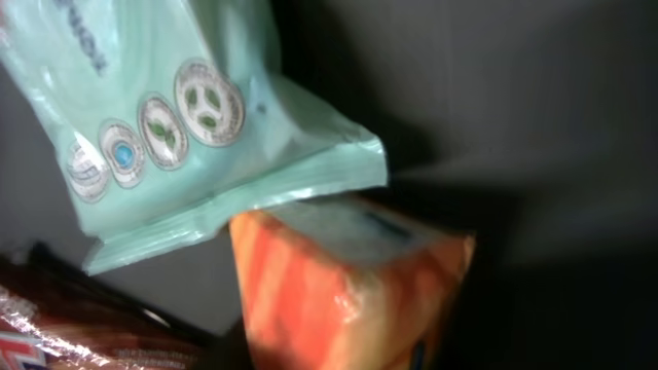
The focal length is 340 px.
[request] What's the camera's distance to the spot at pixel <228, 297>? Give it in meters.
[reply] Its depth is about 0.109 m.
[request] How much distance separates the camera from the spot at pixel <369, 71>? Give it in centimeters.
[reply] I'd say 8.2 cm.
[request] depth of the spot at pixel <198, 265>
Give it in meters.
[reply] 0.108 m, roughly.
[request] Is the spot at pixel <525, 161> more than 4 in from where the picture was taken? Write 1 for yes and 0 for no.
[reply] 0
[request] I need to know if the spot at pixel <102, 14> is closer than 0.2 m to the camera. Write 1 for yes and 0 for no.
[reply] 1
